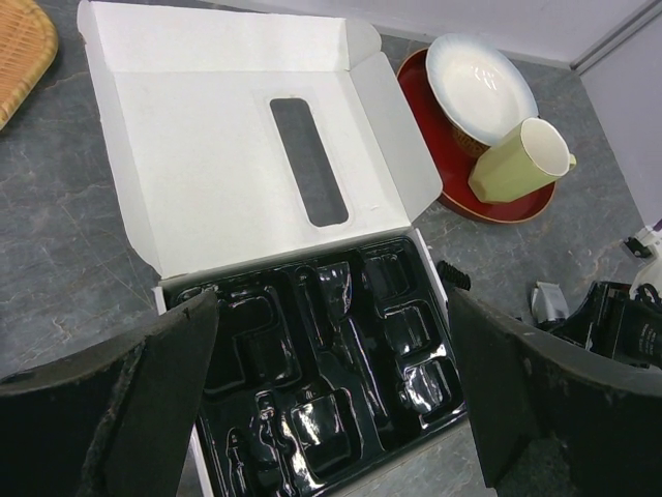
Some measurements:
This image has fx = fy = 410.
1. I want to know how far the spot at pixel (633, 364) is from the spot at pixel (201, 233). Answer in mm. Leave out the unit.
449
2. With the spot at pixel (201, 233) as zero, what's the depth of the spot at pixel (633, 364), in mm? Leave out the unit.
64
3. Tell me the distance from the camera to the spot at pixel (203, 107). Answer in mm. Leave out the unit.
393
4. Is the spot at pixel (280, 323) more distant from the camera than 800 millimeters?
No.
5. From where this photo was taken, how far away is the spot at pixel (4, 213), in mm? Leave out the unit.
349
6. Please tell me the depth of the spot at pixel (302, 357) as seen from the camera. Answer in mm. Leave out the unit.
365
